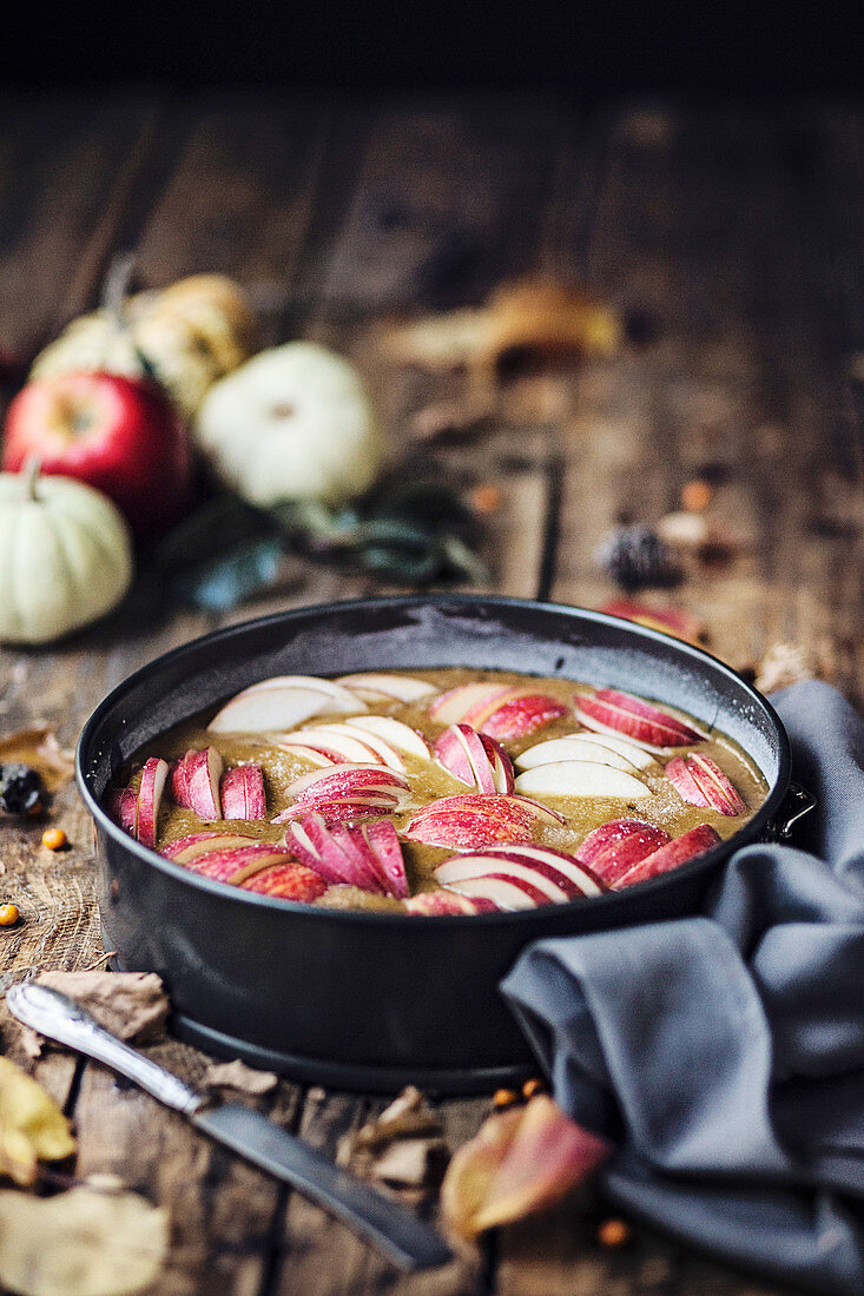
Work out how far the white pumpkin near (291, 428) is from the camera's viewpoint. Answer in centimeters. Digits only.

107.9

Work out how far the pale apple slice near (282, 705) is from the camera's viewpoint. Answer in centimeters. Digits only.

80.7

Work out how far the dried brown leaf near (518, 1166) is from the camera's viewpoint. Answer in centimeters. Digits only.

62.2

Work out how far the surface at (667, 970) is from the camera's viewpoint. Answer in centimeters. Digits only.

63.8

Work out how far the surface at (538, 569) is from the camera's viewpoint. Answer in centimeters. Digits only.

104.2

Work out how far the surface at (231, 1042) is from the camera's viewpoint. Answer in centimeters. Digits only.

67.9

